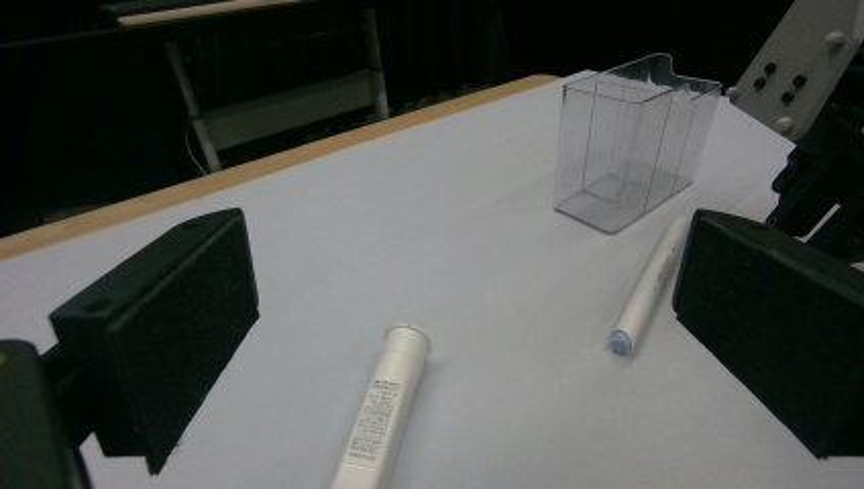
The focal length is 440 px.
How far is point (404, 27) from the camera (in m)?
2.439
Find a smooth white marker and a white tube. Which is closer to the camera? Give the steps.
Smooth white marker: at (659, 269), depth ~ 28.2 cm
White tube: at (363, 471), depth ~ 18.2 cm
Comparison: 18.2 < 28.2
Closer: white tube
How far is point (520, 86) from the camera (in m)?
0.734
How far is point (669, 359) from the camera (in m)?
0.239
